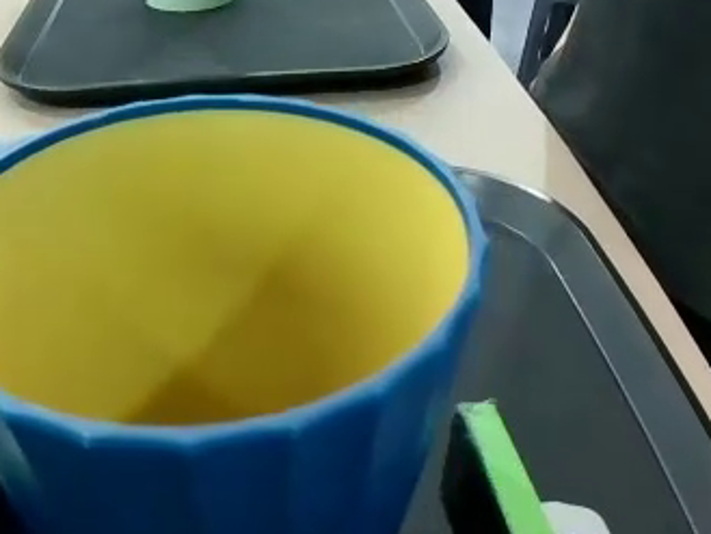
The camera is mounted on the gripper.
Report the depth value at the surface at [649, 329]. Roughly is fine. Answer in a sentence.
From the viewpoint of this photo, the surface at [649, 329] is 25 cm away.
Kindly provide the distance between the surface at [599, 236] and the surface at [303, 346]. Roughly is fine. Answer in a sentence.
The vector from the surface at [599, 236] to the surface at [303, 346] has a length of 21 cm.
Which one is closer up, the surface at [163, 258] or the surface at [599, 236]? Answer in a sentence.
Of the surface at [163, 258] and the surface at [599, 236], the one in front from the camera's view is the surface at [163, 258].
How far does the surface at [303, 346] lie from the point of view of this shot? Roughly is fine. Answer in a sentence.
The distance between the lens and the surface at [303, 346] is 15 cm.
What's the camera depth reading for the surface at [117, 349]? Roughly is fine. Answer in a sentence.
Looking through the camera, the surface at [117, 349] is about 14 cm away.
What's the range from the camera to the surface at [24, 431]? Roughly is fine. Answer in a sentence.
The depth at the surface at [24, 431] is 8 cm.
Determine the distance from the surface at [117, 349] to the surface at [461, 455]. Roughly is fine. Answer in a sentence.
The vector from the surface at [117, 349] to the surface at [461, 455] has a length of 6 cm.
